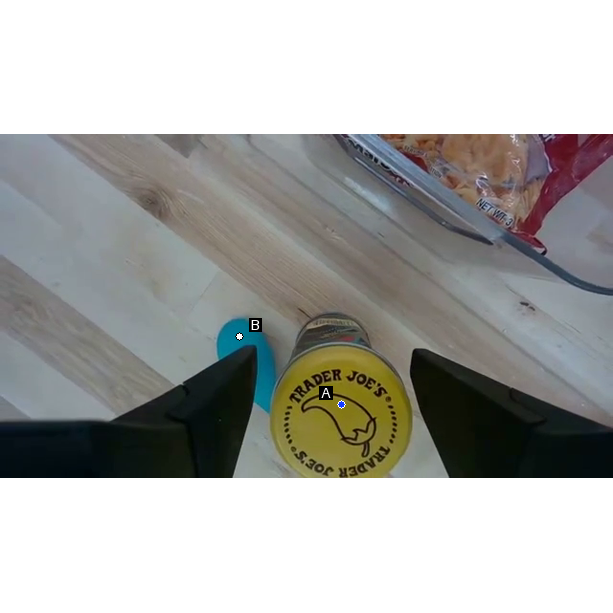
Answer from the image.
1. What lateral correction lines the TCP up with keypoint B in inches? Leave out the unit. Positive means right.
-2.2
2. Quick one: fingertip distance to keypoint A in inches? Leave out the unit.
0.8
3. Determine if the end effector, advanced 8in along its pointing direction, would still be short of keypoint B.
nope
